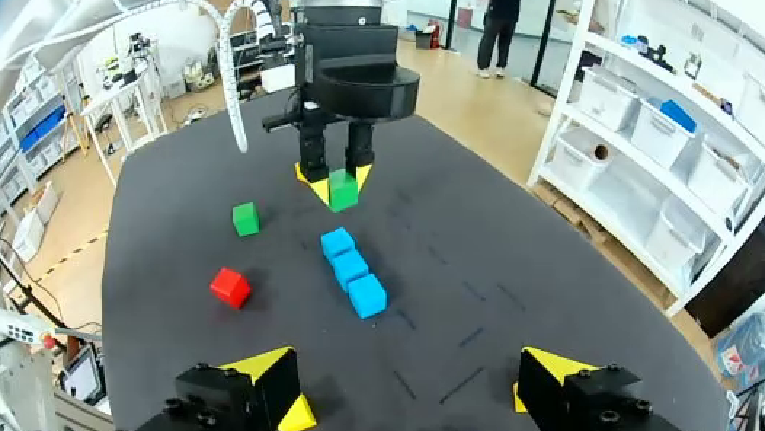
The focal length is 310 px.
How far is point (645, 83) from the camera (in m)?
1.17
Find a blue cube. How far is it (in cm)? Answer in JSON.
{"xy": [367, 291], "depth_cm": 30.2}
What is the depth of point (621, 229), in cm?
131.0
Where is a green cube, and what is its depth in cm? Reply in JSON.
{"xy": [343, 188], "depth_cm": 30.5}
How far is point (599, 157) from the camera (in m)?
1.24
